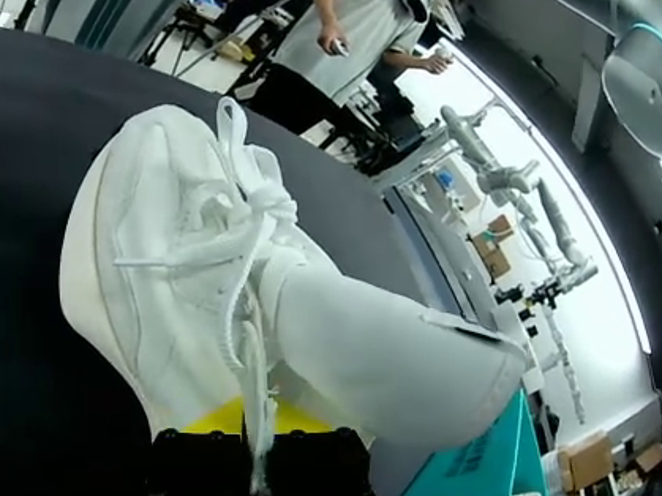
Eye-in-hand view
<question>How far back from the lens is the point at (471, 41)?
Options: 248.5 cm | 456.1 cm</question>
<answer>456.1 cm</answer>
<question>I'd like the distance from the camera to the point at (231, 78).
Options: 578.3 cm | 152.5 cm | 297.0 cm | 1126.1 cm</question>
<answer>297.0 cm</answer>
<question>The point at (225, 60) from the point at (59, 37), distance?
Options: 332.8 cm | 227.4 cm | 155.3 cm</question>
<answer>332.8 cm</answer>
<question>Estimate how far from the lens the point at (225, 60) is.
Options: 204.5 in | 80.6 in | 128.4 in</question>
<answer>128.4 in</answer>
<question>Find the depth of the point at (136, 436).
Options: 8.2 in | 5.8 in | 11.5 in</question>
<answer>5.8 in</answer>
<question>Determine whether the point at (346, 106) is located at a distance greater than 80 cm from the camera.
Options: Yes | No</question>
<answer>Yes</answer>
